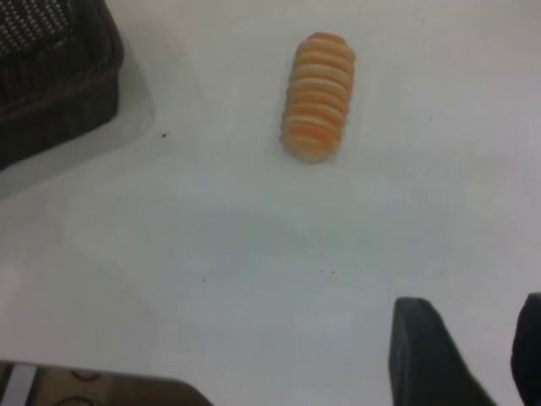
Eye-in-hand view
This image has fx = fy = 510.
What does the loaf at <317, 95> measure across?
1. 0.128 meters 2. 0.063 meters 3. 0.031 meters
2
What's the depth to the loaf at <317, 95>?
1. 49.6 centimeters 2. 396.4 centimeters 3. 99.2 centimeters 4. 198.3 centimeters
1
